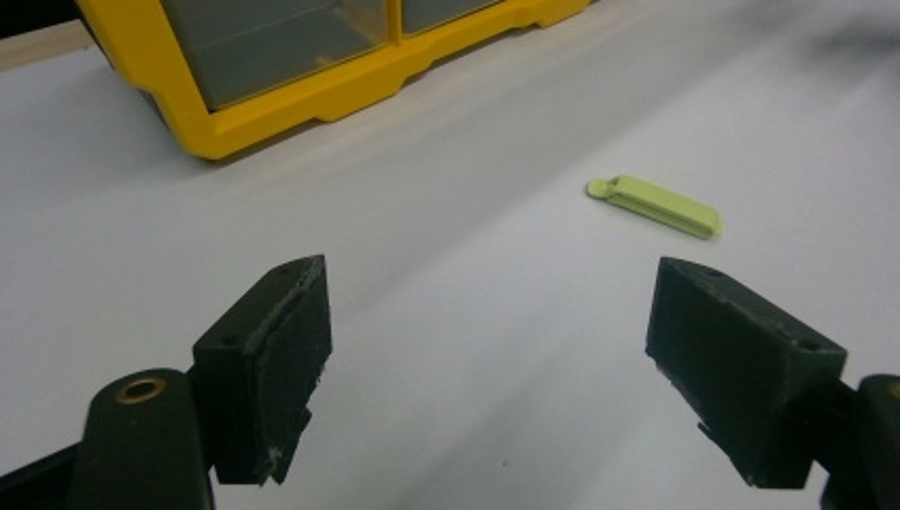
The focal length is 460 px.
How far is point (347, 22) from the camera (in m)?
0.257
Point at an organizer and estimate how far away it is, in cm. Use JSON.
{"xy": [249, 69], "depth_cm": 23.5}
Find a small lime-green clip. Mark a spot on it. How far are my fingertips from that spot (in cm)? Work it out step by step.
Where the fingertips would meet: pixel (489, 285), depth ≈ 11.4 cm
Small lime-green clip: pixel (627, 192), depth ≈ 23.3 cm
Ahead = object depth - fingertip depth = 23.3 - 11.4 = 11.9 cm
Right of the fingertips ≈ 8.0 cm
Down from the fingertips ≈ -3.9 cm
Straight-line distance = √(ahead² + right² + down²) = √(11.9² + 8.0² + (-3.9)²) = 14.9 cm
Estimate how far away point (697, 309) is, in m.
0.085
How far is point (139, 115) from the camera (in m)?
0.274
